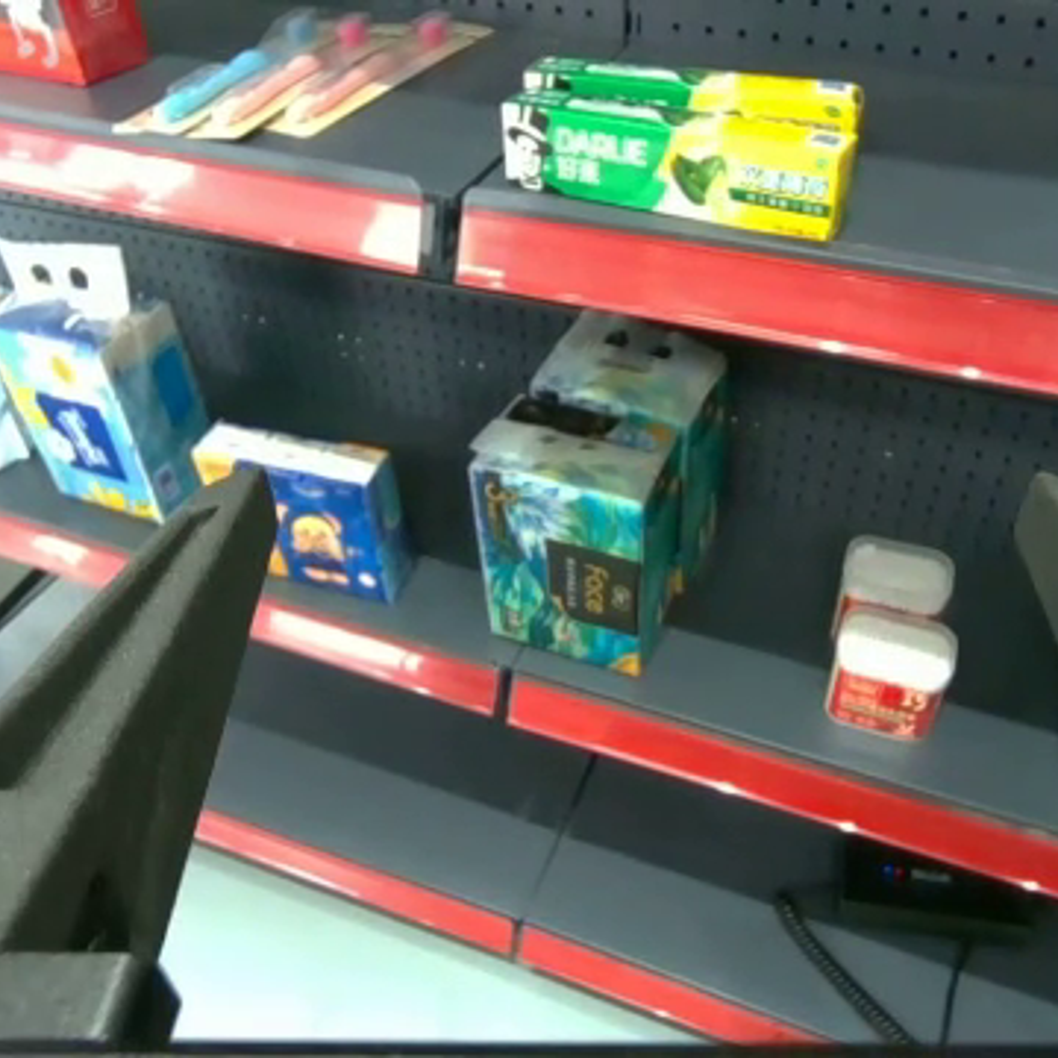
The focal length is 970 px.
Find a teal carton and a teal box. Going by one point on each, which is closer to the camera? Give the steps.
Teal carton: pixel (624, 368), depth ≈ 73.7 cm
Teal box: pixel (571, 468), depth ≈ 65.3 cm
Depths: 65.3 < 73.7
Closer to the camera: teal box
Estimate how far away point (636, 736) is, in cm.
72.6
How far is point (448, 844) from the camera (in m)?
1.000
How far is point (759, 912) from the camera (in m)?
0.965
